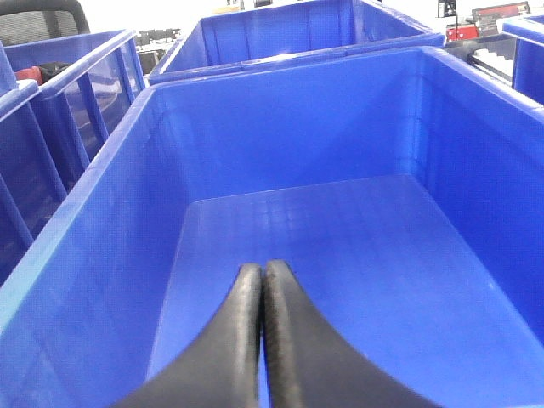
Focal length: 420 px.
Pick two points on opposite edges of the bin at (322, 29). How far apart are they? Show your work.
Actual span ≈ 36.9 cm
Opposite edges: (169, 50), (412, 18)
Span in pixels = √((412 − 169)² + (50 − 18)²) = 245 px
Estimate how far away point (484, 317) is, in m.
0.337
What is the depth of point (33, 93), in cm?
48.3
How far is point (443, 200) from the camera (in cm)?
45.1
